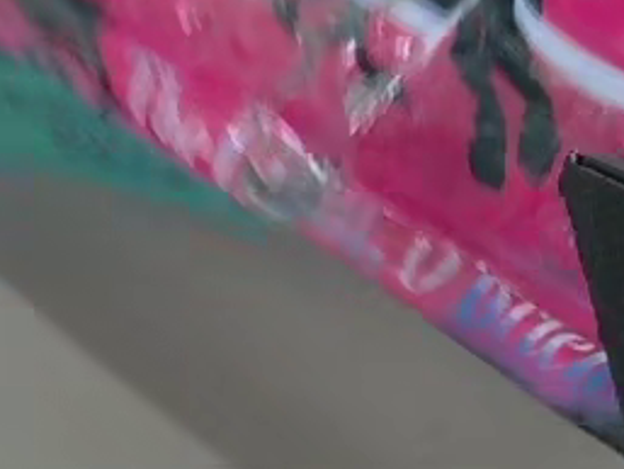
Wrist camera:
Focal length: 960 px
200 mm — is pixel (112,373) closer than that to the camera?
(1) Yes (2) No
1
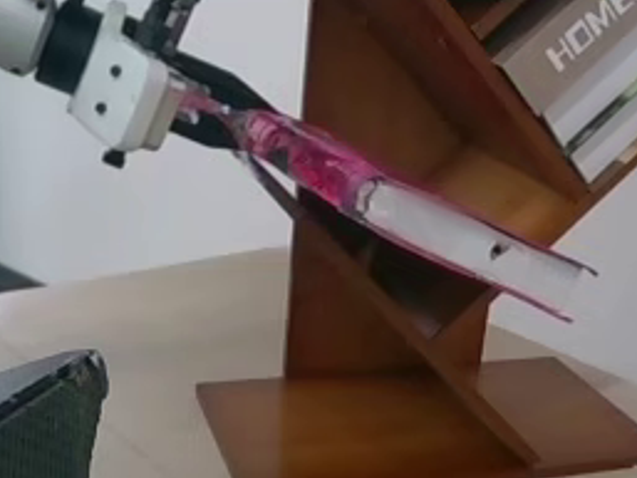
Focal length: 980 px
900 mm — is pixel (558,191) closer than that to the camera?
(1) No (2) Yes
2
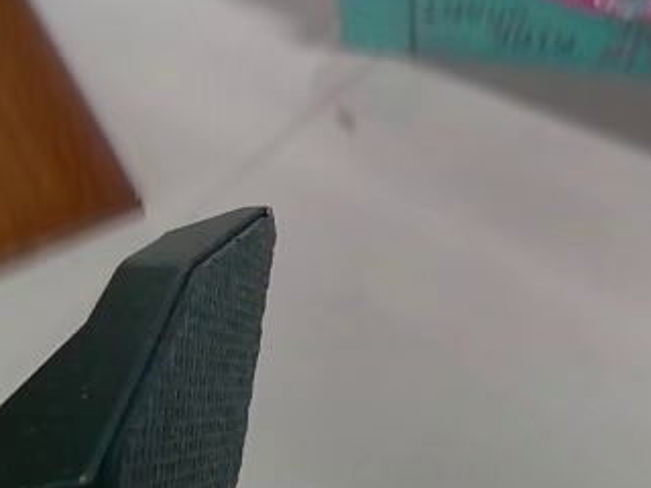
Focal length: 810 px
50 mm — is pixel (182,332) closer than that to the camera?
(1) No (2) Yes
1
